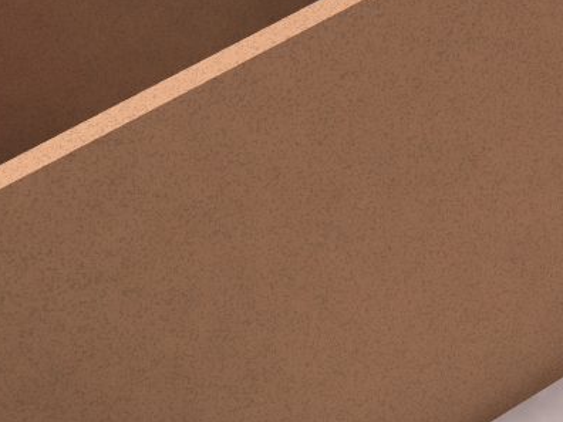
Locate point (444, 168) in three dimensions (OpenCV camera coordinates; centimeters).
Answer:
(6.2, -1.6, 47.9)

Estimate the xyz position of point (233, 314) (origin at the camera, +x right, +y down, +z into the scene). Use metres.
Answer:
(-0.018, 0.038, 0.458)

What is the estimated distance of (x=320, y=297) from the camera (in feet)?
1.561

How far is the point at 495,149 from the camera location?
1.601 feet

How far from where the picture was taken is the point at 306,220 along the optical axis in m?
0.456

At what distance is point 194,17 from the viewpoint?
2.232 ft

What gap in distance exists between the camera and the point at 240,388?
1.560 feet

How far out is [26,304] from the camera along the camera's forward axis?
0.411m

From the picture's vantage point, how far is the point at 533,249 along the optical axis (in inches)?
20.60

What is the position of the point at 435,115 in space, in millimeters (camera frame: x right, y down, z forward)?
(57, -35, 466)

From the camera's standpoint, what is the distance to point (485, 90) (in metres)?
0.472

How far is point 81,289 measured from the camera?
0.419m
